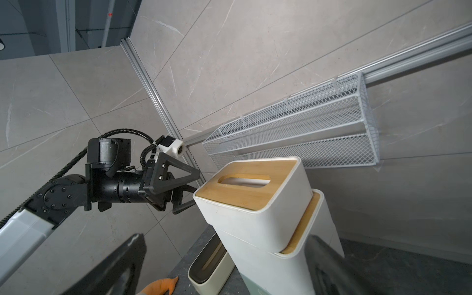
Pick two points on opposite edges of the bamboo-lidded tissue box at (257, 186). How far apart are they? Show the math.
Physical size ≈ 13.3 cm
Edges: (232, 235), (272, 158)
Size in pixels = √((272 - 232)² + (235 - 158)²) = 87 px
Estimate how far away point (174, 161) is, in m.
0.29
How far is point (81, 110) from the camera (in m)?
0.64
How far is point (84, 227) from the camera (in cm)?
59.7
